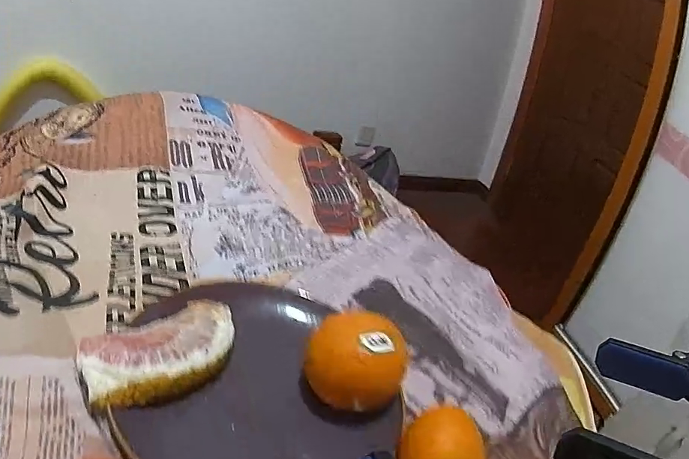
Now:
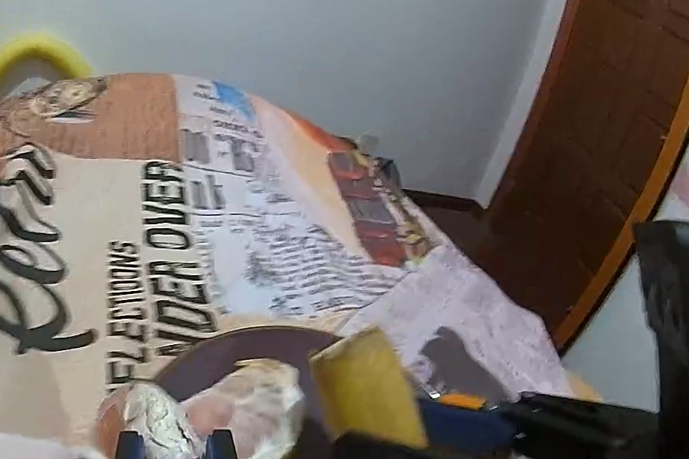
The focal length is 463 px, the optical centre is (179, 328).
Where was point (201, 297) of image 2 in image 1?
[180, 269]
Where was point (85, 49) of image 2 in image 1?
[88, 69]
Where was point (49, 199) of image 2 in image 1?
[62, 205]
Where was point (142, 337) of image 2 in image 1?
[132, 296]
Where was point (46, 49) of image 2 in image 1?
[54, 72]
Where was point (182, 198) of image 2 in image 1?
[169, 196]
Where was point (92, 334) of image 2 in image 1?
[96, 297]
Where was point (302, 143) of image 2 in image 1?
[276, 142]
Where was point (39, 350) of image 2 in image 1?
[58, 308]
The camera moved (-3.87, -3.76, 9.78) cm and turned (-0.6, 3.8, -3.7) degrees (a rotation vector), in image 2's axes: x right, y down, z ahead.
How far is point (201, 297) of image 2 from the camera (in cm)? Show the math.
Same point in image 1: (180, 269)
Lens distortion: small
Without the rotation = (180, 269) rotated by (0.6, -3.8, 3.7) degrees = (153, 263)
Disparity in x = 153 - 201 = -48 px
Pixels from centre = 153 - 179 = -26 px
Depth = (focal length * move right - pixels from centre * move ahead) / disparity = (463 * (-3.87) - (-26) * 9.78) / (-48) = (-1791.81 - (-254.28)) / (-48) = -1537.53 / (-48) = 32.0 cm
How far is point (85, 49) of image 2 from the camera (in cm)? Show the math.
Same point in image 1: (88, 69)
Lens distortion: too large to triangulate
Estimated depth: about 114.3 cm
